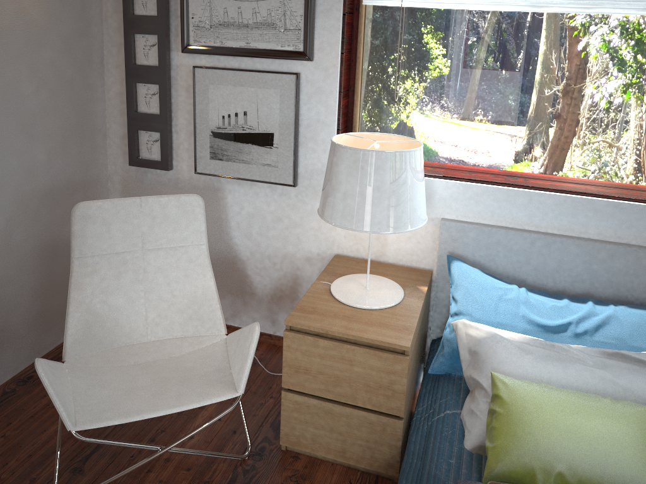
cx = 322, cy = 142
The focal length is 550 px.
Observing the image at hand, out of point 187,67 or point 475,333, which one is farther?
point 187,67

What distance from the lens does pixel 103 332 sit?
2047 millimetres

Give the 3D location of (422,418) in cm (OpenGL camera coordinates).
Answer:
(33, -92, -184)

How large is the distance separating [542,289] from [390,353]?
2.53ft

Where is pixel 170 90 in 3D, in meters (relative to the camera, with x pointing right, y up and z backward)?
(-0.71, 0.24, -2.55)

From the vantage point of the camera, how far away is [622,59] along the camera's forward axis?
6.89ft

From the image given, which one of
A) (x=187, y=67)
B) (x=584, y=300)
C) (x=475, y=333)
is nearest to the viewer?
(x=475, y=333)

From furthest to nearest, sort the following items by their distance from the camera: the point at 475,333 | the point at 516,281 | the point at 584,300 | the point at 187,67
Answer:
the point at 187,67, the point at 516,281, the point at 584,300, the point at 475,333

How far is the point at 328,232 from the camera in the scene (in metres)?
2.45

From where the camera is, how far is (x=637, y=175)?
216 cm

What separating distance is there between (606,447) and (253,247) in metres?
1.60

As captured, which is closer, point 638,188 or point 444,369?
point 444,369

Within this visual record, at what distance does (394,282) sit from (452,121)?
28.1 inches

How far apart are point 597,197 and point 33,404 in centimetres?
233

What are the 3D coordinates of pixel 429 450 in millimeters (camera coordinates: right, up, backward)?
(316, -920, -1638)

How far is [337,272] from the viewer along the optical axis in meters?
2.25

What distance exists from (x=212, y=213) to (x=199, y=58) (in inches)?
28.7

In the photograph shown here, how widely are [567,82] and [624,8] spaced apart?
33 centimetres

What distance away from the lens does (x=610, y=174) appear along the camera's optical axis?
218 cm

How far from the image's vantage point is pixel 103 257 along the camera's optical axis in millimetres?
2133

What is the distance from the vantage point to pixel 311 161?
2.41 m

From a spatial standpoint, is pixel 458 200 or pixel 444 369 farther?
pixel 458 200

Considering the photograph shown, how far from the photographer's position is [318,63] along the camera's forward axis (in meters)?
2.33
